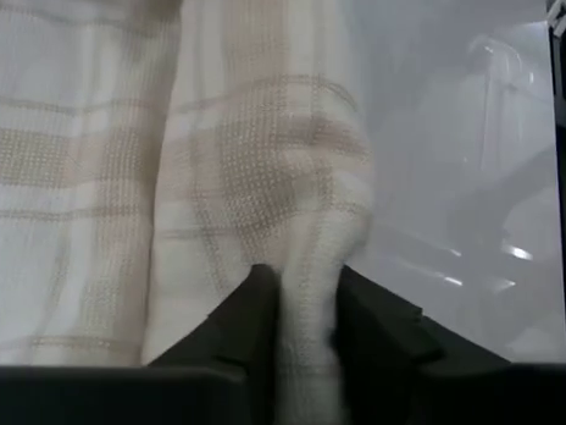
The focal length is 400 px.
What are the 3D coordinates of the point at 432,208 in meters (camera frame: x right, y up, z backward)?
(0.068, 0.002, -0.183)

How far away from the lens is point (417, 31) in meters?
0.229

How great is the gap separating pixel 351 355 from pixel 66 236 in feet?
0.333

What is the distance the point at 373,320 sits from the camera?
7.4cm

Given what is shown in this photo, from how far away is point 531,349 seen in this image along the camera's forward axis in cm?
17.3

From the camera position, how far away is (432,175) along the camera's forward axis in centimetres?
19.1

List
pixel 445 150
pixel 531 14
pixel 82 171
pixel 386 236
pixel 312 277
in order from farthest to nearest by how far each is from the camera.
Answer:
pixel 531 14 > pixel 445 150 > pixel 386 236 > pixel 82 171 > pixel 312 277

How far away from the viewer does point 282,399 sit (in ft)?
0.286

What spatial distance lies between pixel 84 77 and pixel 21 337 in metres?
0.097

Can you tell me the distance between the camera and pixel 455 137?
0.208 metres

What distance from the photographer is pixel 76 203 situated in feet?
0.439

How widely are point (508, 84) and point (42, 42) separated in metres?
0.247

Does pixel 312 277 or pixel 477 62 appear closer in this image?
pixel 312 277

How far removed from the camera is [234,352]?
61mm

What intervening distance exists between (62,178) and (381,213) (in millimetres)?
126

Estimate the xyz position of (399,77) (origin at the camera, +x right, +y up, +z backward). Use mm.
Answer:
(60, 70, -208)

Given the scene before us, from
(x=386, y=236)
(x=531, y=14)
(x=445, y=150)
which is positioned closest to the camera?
(x=386, y=236)

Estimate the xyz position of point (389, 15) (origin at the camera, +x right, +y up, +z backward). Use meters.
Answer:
(0.059, 0.110, -0.224)

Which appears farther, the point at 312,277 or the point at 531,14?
the point at 531,14

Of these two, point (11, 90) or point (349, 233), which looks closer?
point (349, 233)

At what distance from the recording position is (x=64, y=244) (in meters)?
0.129

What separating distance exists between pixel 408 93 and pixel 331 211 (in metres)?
0.131
